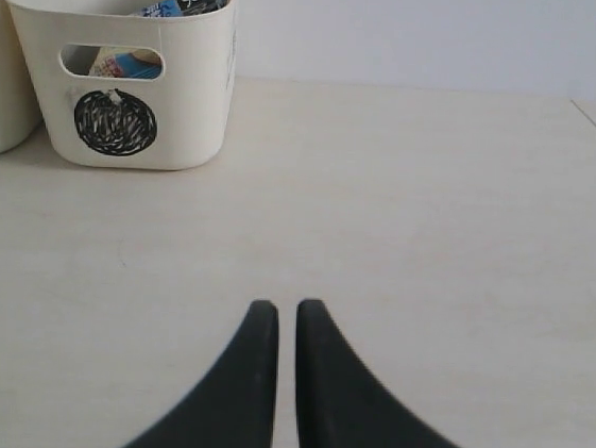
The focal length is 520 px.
Operator: What's the camera depth reading for the circle bin at (131, 90)? In mm, please. No need to be exact. Just the number.
Robot: 420
Operator: please estimate depth for pixel (548, 88)
In mm, please. No need to be exact. Just the number.
Robot: 663
Operator: Which one is more distant from the lens: pixel (211, 434) or pixel (125, 412)?
Robot: pixel (125, 412)
